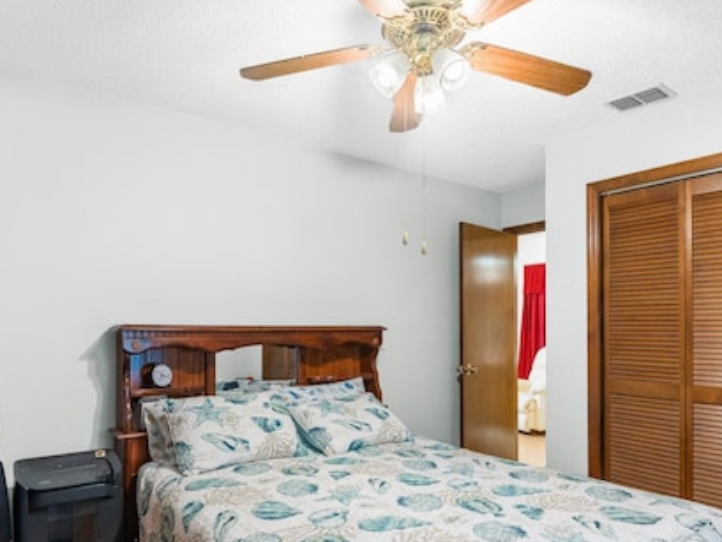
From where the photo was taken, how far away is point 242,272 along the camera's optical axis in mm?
3263

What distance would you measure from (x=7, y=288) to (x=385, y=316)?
2.30 metres

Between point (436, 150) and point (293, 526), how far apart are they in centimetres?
269

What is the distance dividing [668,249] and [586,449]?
4.16 feet

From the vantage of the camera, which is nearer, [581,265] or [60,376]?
[60,376]

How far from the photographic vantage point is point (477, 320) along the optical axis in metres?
4.26

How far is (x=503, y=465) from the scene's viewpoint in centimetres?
245

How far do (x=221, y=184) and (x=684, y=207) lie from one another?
8.48ft

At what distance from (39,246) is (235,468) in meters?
1.42

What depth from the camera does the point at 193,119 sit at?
3140mm

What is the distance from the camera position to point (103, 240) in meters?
2.79

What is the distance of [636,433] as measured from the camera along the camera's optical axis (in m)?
3.10

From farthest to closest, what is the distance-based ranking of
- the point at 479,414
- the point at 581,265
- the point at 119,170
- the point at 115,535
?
the point at 479,414
the point at 581,265
the point at 119,170
the point at 115,535

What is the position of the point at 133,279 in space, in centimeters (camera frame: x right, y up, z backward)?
(-120, -5, -287)

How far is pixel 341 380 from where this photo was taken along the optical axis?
3.48m

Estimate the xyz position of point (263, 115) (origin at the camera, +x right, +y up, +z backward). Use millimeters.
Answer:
(-547, 864, -3131)

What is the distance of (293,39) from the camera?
2.30m

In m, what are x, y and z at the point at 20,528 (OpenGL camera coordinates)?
(-1.40, -1.06, -2.15)

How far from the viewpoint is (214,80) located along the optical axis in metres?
2.71

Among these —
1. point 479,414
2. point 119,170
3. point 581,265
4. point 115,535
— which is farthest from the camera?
point 479,414

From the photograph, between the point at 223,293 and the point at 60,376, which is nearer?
the point at 60,376

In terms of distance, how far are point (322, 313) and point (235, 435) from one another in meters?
1.22

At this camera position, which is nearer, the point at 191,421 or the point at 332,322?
the point at 191,421
